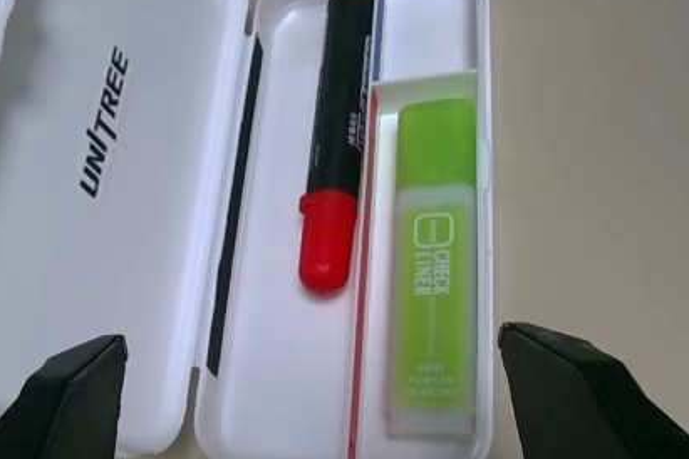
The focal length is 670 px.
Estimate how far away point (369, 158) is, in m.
0.227
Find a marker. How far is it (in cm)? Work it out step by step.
Location: (331, 201)
Edges: (315, 136), (363, 141)
Size in pixels = √((363 - 315)² + (141 - 136)²) = 48 px
Actual size ≈ 1.7 cm
Depth = focal length · actual size / size in pixels = 670 · 1.7 / 48 = 23.7 cm
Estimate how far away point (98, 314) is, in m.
0.193
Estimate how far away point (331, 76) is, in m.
0.236
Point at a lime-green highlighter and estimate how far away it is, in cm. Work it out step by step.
Location: (435, 268)
Edges: (395, 267), (475, 270)
Size in pixels = √((475 - 395)² + (270 - 267)²) = 80 px
Actual size ≈ 2.4 cm
Depth = focal length · actual size / size in pixels = 670 · 2.4 / 80 = 20.1 cm
